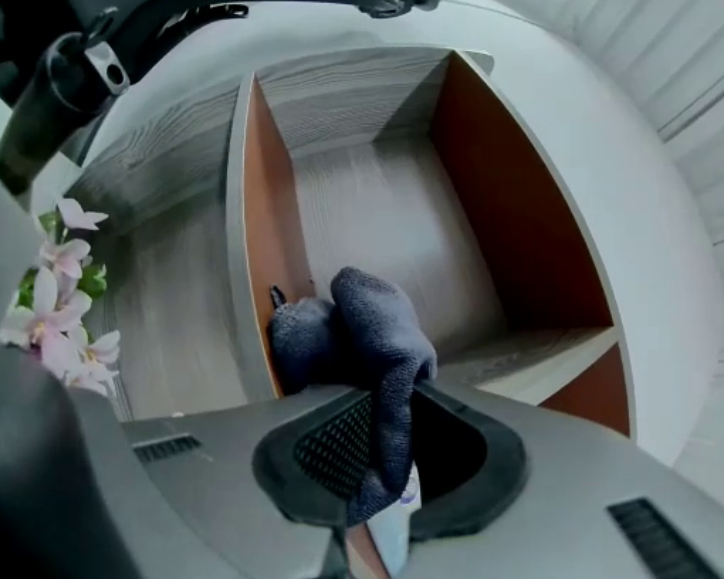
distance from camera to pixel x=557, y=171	4.2 inches.
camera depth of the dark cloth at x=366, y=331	4.1 inches.
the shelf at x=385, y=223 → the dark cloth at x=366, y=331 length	7.0 inches.
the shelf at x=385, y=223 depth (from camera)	9.8 inches.
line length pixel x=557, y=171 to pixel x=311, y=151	11.2 inches.
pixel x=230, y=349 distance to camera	9.1 inches.
